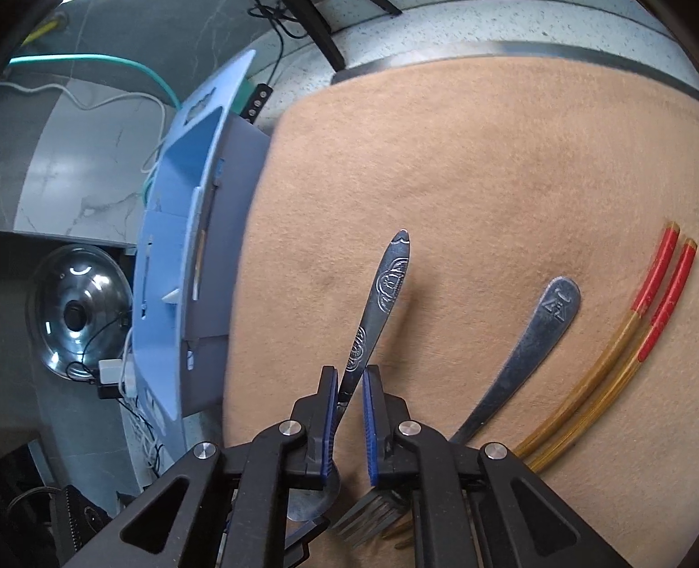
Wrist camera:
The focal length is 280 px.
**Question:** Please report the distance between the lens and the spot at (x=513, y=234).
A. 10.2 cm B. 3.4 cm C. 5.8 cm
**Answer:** A. 10.2 cm

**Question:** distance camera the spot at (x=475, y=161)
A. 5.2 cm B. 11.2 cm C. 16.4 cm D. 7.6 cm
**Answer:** B. 11.2 cm

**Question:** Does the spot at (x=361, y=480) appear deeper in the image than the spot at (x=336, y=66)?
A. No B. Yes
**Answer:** A. No

